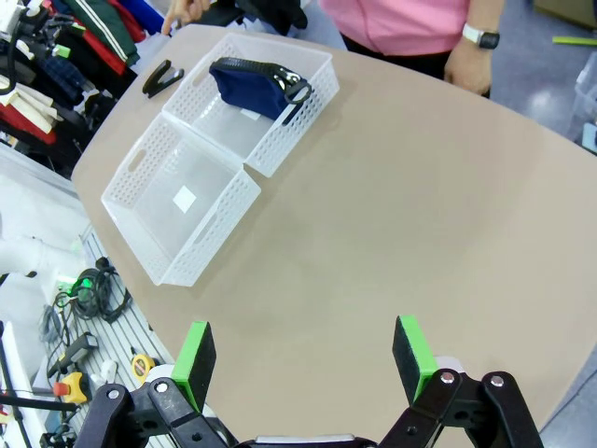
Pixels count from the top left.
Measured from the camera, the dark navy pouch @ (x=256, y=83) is 51.4 cm away.
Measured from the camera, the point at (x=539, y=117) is 120.7 cm away.
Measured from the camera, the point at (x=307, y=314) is 42.7 cm away.
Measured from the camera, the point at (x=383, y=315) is 38.5 cm away.
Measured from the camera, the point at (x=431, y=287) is 37.2 cm away.
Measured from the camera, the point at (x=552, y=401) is 26.4 cm away.
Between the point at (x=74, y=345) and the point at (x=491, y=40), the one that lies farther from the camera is the point at (x=74, y=345).
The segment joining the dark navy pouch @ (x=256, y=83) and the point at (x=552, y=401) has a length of 60.6 cm.
